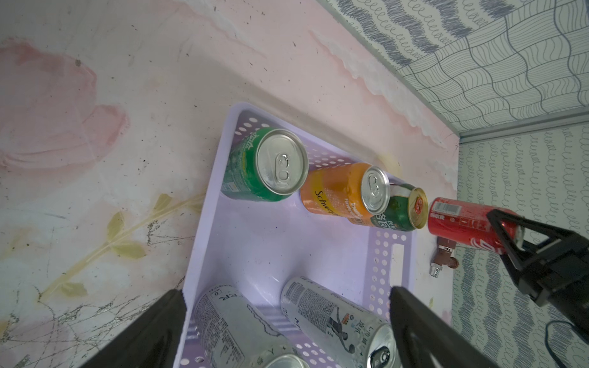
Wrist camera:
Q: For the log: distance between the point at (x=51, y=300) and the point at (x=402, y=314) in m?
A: 0.277 metres
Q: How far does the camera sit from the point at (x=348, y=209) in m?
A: 0.260 metres
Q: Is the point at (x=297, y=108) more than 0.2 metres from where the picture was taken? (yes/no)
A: yes
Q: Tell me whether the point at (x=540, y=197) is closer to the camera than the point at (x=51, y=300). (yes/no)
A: no
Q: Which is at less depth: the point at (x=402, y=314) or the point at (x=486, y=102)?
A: the point at (x=402, y=314)
